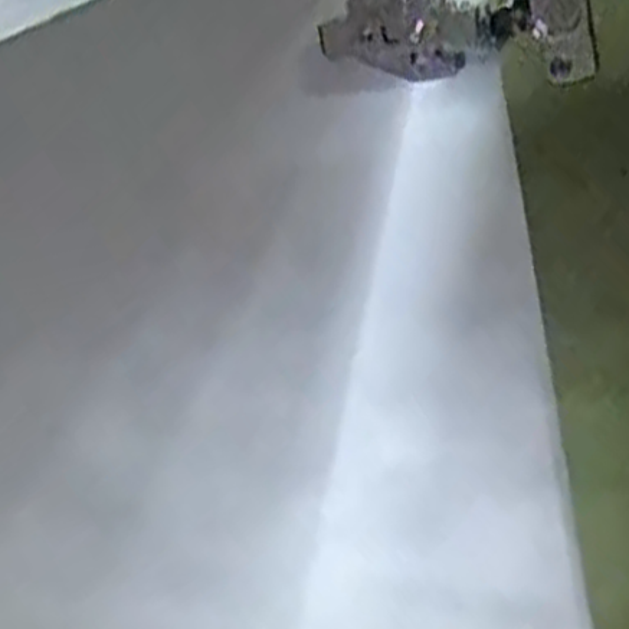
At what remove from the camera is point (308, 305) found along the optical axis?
61.2 centimetres

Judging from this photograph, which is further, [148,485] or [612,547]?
[148,485]

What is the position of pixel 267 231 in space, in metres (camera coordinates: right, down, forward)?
(-0.025, -0.044, 0.594)

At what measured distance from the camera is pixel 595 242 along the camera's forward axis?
0.516 meters

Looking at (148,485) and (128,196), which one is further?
(148,485)

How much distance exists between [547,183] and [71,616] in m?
0.535

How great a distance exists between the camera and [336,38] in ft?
1.756

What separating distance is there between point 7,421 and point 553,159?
1.337 ft

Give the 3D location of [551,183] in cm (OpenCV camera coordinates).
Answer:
(10.7, -5.8, 51.1)

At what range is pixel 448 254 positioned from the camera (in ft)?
1.933

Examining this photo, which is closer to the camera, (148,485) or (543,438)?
(543,438)

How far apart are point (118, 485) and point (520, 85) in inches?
15.63

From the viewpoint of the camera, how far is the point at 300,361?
0.634 meters

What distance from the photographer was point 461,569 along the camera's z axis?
687 mm

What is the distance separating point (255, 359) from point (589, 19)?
261 millimetres

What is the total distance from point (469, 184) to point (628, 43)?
0.107m

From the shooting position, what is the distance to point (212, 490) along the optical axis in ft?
2.367

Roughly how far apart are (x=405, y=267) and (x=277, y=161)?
8.7cm

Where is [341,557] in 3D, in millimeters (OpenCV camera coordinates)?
(18, 158, 717)

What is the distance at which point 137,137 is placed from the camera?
518 millimetres

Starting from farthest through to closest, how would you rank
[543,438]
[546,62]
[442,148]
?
[543,438] → [442,148] → [546,62]

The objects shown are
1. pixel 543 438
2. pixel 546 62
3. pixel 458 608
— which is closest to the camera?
pixel 546 62

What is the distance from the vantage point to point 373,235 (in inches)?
23.27
